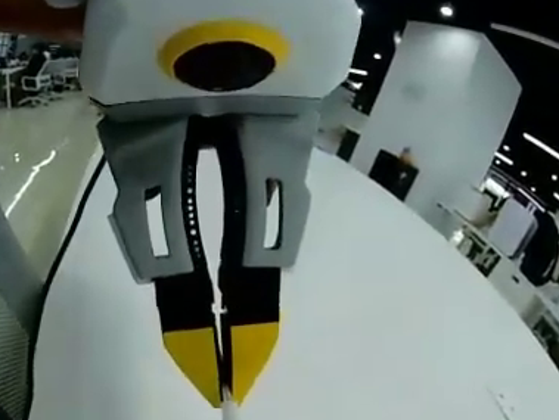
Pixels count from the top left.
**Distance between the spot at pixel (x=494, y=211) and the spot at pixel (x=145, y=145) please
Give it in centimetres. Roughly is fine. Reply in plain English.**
Best guess: 268 centimetres.

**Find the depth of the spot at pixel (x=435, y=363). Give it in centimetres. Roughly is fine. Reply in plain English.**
Maybe 37 centimetres.

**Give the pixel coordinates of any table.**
(x=424, y=392)

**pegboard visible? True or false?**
False

